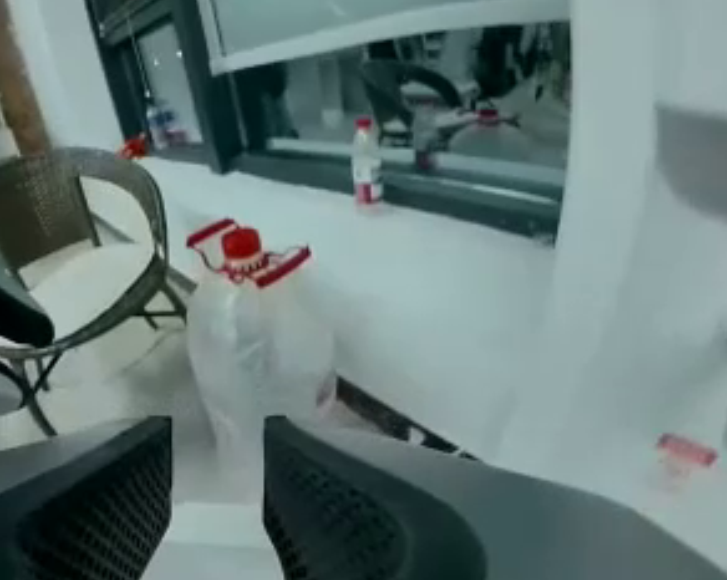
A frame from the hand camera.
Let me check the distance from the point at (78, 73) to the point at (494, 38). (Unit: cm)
about 190.6 cm
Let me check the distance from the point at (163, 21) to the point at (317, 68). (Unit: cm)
about 78.0 cm
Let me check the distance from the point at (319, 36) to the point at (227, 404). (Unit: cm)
about 90.6 cm
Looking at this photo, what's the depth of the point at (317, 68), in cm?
about 100.9 cm
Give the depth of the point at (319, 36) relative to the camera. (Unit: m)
about 0.859 m
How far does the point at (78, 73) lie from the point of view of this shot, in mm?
about 1343 mm
